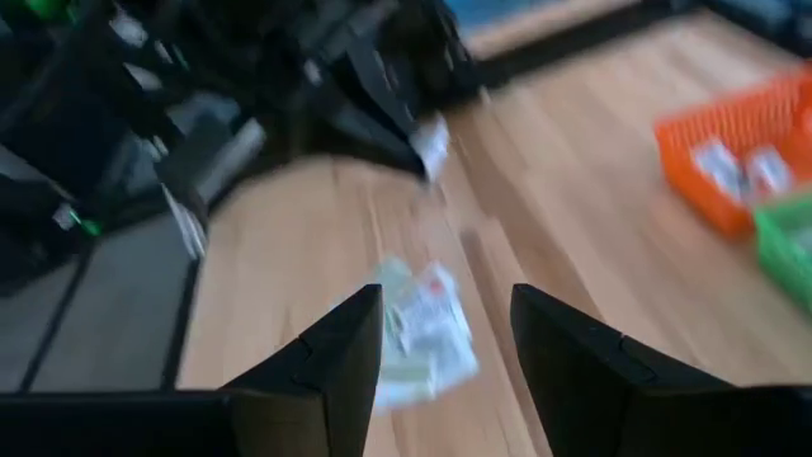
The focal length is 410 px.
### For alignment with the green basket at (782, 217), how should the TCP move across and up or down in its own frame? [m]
In the tool frame, pointing the fingers straight at the green basket at (782, 217) calls for a shift of 0.255m to the right and 0.039m down.

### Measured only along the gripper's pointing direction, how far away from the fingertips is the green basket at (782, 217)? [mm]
Depth-wise, along the approach, the green basket at (782, 217) lies in front of the fingers by 181mm.

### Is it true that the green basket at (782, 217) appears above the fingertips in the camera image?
Yes.

